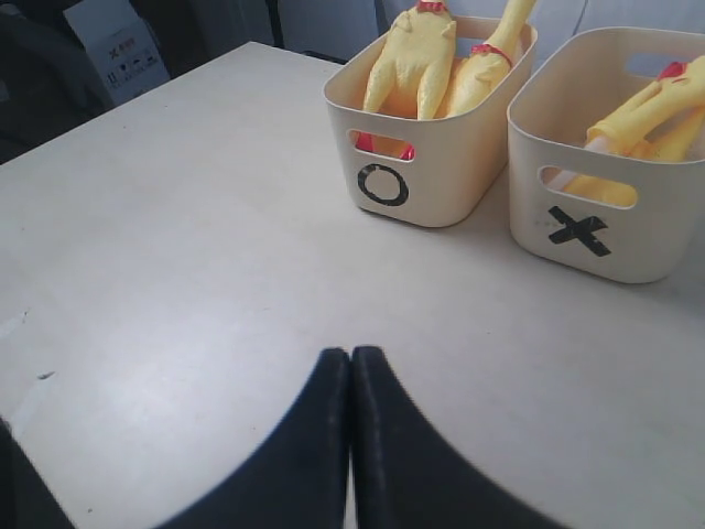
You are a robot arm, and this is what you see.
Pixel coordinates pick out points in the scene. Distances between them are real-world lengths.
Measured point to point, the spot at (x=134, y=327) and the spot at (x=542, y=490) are 405 millimetres apart.
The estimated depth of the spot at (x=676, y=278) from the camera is 504 millimetres.
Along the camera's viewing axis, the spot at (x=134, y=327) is 558 millimetres out.
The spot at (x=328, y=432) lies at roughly 82 millimetres from the camera.
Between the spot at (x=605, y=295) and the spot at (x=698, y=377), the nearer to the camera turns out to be the spot at (x=698, y=377).
